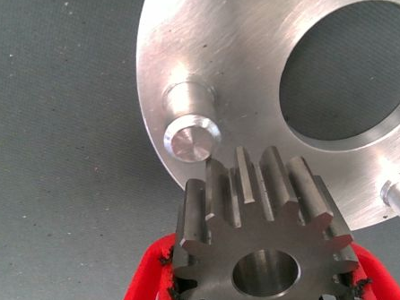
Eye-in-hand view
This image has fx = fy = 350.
Which of these is closer to the viewer: point <93, 135> or the round plate at <227, 28>? The round plate at <227, 28>
how far is the round plate at <227, 28> from point <93, 135> in real life
I need it in centimetres. A rough figure will do. Spell it out. Six centimetres
Find the distance between point <341, 91> and the camera. I need it in centimetres. A rough figure will do. Spell it out. Twelve centimetres
Please report the distance between the lens and point <149, 178>. I need it in centimetres. A rough figure will do. Spell it out. Thirteen centimetres
For this image, is point <371, 136> less than 9.9 centimetres away from the camera? Reply YES or NO. NO
